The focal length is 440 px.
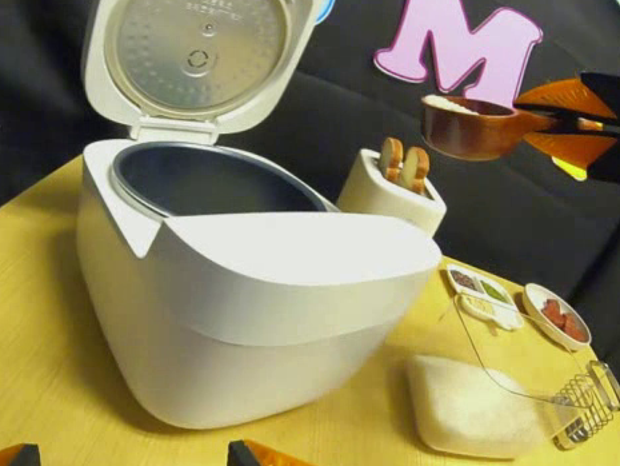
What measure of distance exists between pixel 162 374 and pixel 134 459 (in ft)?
0.278

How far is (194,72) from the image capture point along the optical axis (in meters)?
0.417

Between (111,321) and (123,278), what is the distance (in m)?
0.059

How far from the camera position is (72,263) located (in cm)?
42.4

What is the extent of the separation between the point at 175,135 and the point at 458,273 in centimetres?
59.5

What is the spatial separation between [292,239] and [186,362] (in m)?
0.104

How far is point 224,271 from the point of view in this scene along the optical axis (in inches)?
8.05

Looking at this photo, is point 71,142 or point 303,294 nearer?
point 303,294

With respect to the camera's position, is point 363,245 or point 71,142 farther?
point 71,142

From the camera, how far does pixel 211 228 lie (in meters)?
0.224

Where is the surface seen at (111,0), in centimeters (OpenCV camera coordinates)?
(-15.2, -24.6, 30.6)

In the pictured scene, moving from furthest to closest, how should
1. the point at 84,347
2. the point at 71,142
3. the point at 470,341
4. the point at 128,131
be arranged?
the point at 71,142 → the point at 470,341 → the point at 128,131 → the point at 84,347

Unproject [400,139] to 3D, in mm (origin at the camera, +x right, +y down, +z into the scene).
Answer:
(192, -203, 823)

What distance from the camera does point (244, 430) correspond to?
0.317 metres

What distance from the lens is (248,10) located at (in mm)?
396

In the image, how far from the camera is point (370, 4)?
71.3cm

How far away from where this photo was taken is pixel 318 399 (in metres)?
0.384

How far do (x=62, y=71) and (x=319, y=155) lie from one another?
0.533 meters

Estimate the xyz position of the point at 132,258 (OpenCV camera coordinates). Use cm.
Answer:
(-11.0, 1.8, 24.9)

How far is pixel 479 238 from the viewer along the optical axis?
896 mm

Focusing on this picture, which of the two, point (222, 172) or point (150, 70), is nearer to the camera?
point (150, 70)

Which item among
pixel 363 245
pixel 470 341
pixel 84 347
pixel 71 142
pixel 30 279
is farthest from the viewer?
pixel 71 142

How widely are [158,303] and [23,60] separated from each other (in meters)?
0.742
